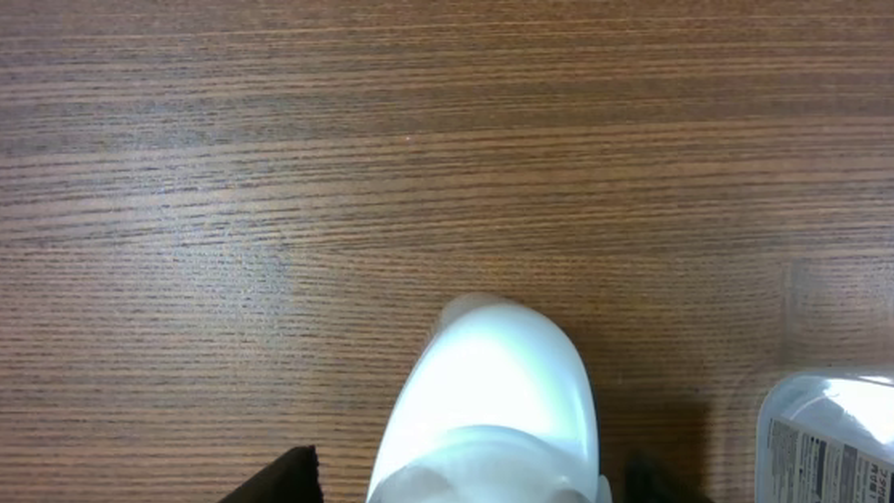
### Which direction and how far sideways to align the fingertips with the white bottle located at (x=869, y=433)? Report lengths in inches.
right: 3.8 inches

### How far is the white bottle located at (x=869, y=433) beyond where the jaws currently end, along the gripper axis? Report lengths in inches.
1.0 inches

